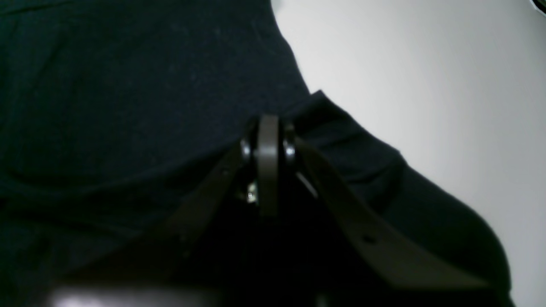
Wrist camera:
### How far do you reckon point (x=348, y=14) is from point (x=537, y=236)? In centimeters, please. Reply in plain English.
distance from point (x=348, y=14) to point (x=537, y=236) is roughly 16.3 cm

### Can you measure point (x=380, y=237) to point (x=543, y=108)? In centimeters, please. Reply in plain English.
A straight line from point (x=380, y=237) to point (x=543, y=108) would be 17.8 cm long.

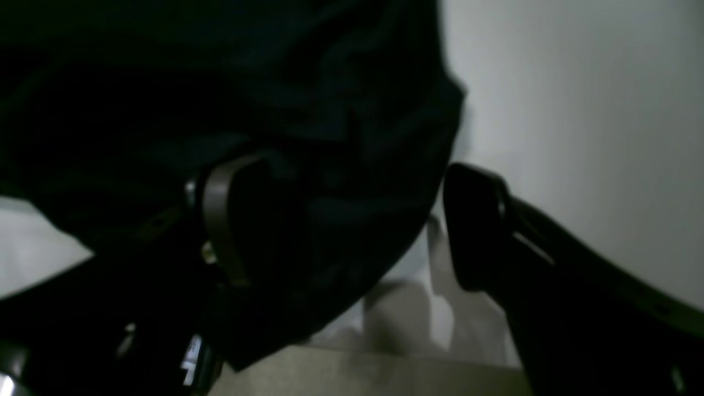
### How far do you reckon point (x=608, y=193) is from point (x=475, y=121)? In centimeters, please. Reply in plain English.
distance from point (x=608, y=193) to point (x=475, y=121) is roughly 10.0 cm

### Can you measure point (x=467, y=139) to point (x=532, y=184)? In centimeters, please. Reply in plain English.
A straight line from point (x=467, y=139) to point (x=532, y=184) would be 5.0 cm long.

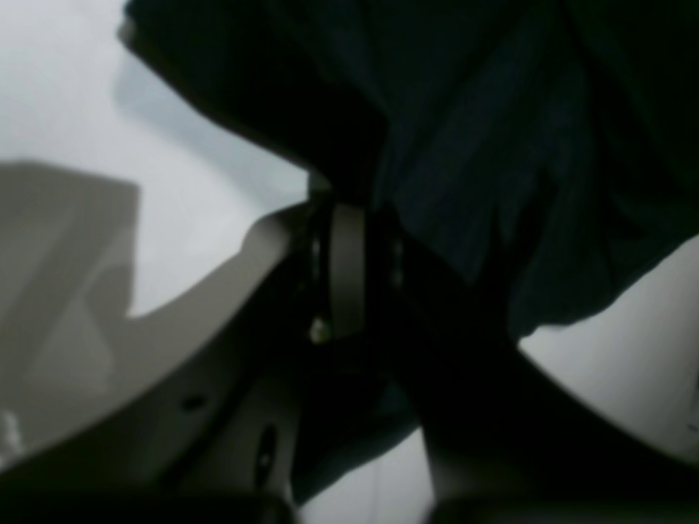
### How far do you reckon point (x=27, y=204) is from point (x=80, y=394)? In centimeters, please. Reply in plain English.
distance from point (x=27, y=204) to point (x=80, y=394) is roughly 5.6 cm

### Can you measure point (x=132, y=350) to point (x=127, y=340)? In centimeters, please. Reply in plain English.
A straight line from point (x=132, y=350) to point (x=127, y=340) would be 0.4 cm long.

